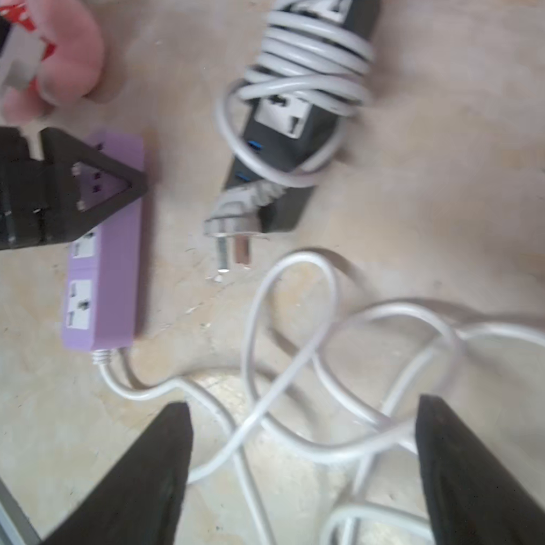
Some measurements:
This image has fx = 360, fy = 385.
Q1. If objects are stored in an array ordered by image column, with index 0 at the left, which gets the last index: the purple power strip at (100,306) or the black power strip at (286,152)?
A1. The black power strip.

Q2. If you swept your eyes up from the bottom edge of the picture, which of the purple power strip at (100,306) or the black power strip at (286,152) would you come to first?
A2. The purple power strip.

Q3. If a spotlight crossed the photo starting at the left edge, would it light the purple power strip at (100,306) after or before lighting the centre?
A3. Before.

